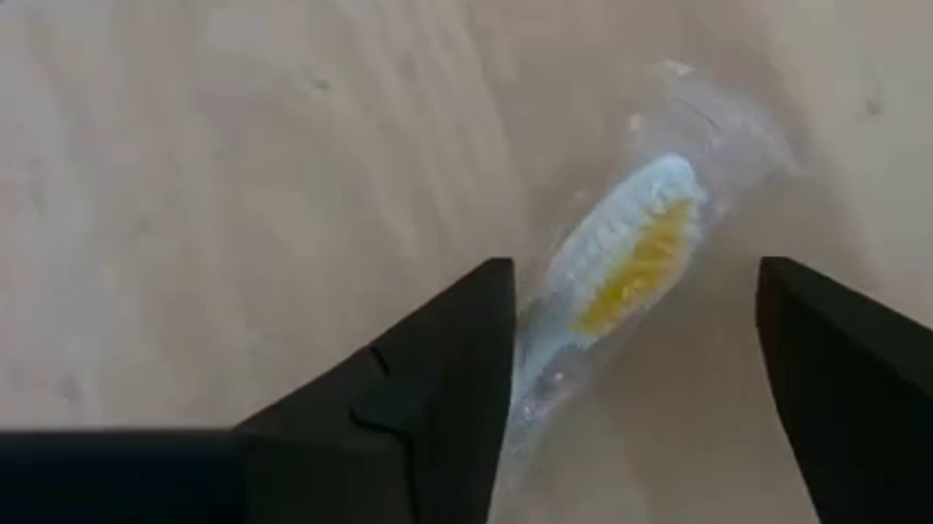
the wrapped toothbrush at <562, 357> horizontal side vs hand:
left
